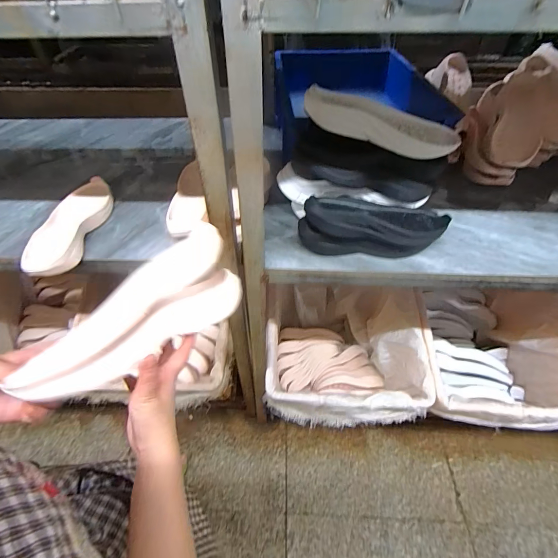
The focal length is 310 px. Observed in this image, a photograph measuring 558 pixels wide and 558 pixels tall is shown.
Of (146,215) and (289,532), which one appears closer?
(146,215)

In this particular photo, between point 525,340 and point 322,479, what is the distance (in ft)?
2.846

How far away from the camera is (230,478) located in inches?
46.11

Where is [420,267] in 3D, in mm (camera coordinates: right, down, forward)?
(262, -22, 596)

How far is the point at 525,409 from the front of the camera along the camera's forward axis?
86.4cm

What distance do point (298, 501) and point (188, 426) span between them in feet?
1.652

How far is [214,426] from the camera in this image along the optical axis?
50.58 inches

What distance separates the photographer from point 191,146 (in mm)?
888

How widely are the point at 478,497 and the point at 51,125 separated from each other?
1.983 meters

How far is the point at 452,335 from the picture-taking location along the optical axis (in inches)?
49.69

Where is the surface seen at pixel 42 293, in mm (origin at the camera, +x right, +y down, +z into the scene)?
(-1061, 65, 1346)

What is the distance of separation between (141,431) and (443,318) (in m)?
1.252

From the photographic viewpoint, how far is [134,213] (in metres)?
0.686

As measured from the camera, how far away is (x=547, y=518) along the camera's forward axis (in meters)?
1.143

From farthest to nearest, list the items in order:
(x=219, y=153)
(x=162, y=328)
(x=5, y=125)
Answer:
(x=5, y=125) → (x=219, y=153) → (x=162, y=328)

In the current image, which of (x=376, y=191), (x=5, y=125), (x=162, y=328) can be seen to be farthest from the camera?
(x=5, y=125)

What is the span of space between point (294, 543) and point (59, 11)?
1418 mm

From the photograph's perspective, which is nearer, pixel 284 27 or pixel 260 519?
pixel 284 27

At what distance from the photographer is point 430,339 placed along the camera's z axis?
960 mm

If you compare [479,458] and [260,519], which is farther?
[479,458]

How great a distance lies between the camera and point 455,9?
30.0cm

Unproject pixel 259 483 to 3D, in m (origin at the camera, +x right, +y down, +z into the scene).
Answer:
(-0.076, 0.757, 1.160)

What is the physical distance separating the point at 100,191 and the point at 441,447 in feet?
4.832
